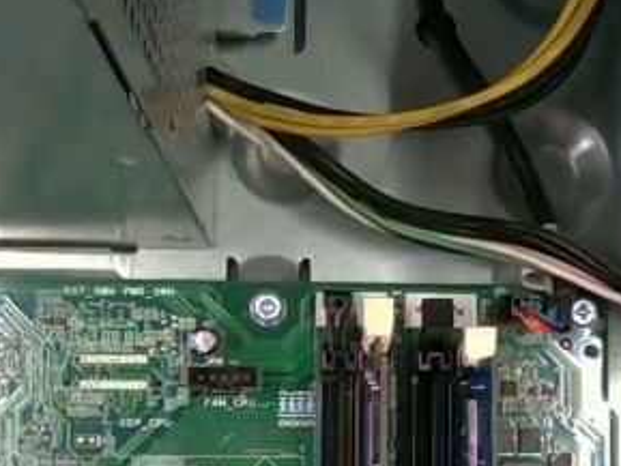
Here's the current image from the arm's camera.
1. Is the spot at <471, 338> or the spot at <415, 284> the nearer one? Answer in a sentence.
Comparing the spot at <471, 338> and the spot at <415, 284>, the smaller distance from the camera belongs to the spot at <471, 338>.
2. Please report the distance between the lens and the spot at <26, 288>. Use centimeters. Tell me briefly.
The depth at the spot at <26, 288> is 19.6cm.
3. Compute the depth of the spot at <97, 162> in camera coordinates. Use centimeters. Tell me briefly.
The spot at <97, 162> appears at a camera distance of 13.3cm.
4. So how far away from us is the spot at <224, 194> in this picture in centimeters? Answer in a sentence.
The distance from the camera to the spot at <224, 194> is 21.1cm.
